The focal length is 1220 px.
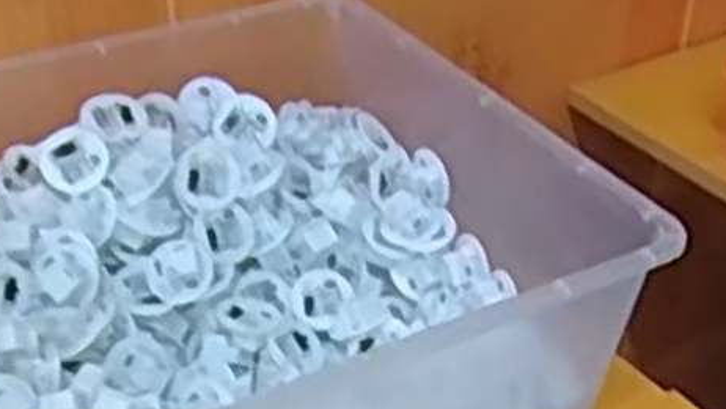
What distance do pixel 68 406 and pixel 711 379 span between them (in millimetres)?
703

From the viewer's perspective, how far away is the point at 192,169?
23.59 inches

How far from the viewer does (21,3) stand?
624mm

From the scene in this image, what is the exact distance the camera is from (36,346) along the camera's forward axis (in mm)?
542

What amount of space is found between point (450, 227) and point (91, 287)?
181 mm

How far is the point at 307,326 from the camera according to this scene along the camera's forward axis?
613 millimetres

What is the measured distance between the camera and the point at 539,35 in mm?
862

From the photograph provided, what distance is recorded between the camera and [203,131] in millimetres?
632

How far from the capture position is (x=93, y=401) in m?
0.530

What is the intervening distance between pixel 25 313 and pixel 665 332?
687 millimetres

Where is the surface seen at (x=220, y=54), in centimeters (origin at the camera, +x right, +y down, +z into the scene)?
(-8.1, -8.6, 71.7)

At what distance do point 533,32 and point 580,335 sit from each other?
0.381 m

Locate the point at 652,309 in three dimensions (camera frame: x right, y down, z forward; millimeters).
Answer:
(260, 93, 1081)

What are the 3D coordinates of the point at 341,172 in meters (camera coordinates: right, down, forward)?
(-0.011, -0.016, 0.643)

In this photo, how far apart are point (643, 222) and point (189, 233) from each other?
22.3 centimetres

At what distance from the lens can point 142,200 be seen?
589 millimetres

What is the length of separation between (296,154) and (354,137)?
0.032m

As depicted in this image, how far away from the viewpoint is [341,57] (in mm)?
687
